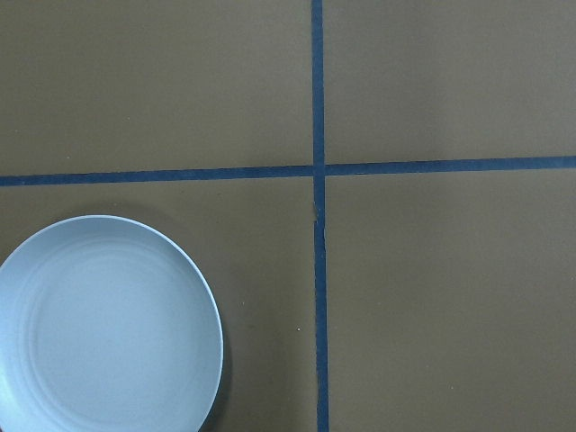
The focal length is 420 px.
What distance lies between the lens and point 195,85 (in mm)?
395

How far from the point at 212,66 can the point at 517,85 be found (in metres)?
0.275

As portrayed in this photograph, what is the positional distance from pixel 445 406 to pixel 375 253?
0.143 meters

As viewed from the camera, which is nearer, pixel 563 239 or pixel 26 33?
pixel 563 239

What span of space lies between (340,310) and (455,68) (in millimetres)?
238

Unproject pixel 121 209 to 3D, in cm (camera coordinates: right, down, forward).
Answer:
(-16.0, -0.5, 39.7)

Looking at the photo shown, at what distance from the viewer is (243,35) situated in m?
0.392

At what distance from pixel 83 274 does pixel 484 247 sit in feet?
1.199

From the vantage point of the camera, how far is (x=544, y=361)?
1.145ft

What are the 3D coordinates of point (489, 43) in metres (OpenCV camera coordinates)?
(0.177, -0.151, 0.368)

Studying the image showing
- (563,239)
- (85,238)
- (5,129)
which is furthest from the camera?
(5,129)

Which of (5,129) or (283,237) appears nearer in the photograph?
(283,237)

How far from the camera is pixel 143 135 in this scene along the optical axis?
398 millimetres

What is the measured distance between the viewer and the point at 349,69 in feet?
1.245

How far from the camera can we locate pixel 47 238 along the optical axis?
0.379 meters

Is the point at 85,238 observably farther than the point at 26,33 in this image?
No

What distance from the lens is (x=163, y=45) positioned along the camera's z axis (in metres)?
0.400

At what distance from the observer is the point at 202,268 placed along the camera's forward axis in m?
0.386

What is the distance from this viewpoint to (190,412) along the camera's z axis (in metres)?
0.364

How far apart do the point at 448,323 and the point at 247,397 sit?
0.623 feet

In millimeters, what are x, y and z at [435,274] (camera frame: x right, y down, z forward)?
(127, 52, 362)

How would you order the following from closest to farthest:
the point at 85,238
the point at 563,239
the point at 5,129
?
1. the point at 563,239
2. the point at 85,238
3. the point at 5,129

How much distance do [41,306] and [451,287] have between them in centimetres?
37.7
